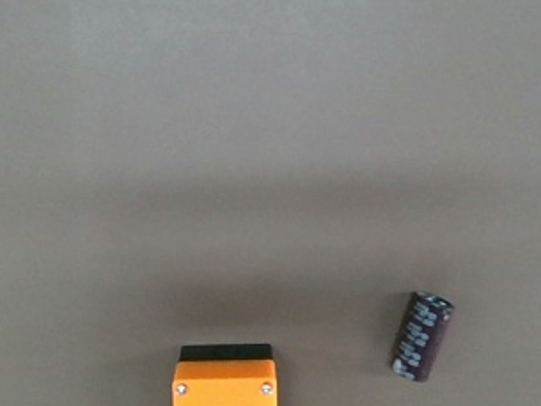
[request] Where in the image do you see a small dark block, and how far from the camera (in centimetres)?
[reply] (424, 334), 51 cm
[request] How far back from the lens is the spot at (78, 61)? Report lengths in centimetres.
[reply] 48 cm.
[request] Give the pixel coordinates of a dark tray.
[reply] I can't tell, because I don't see any dark tray.
